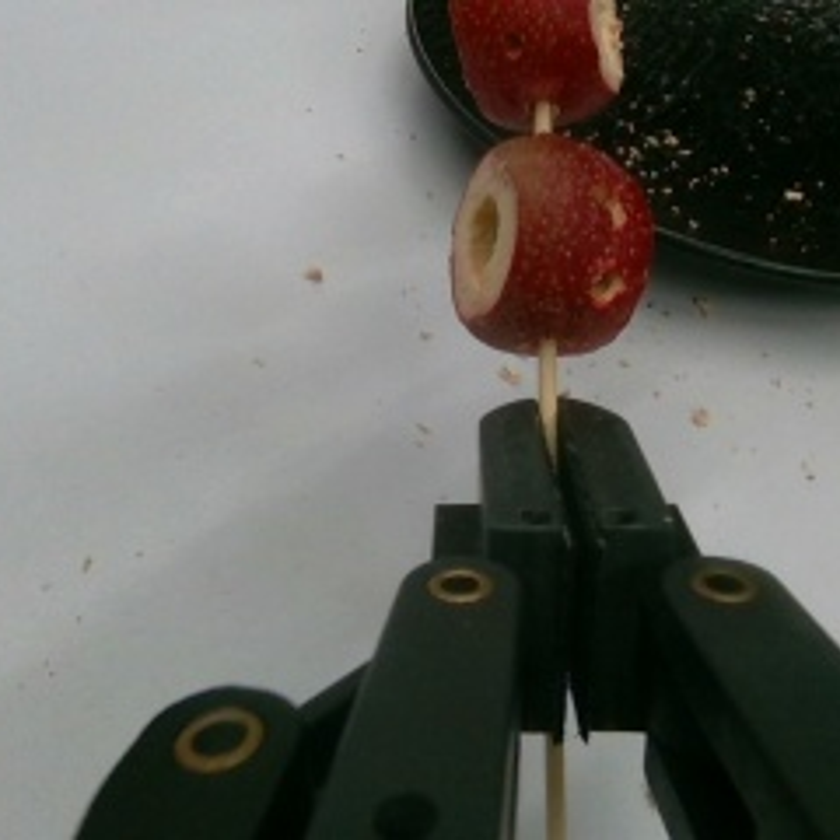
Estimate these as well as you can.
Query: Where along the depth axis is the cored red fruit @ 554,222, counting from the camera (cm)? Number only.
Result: 8.9
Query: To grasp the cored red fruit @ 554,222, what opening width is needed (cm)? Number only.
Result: 2.5
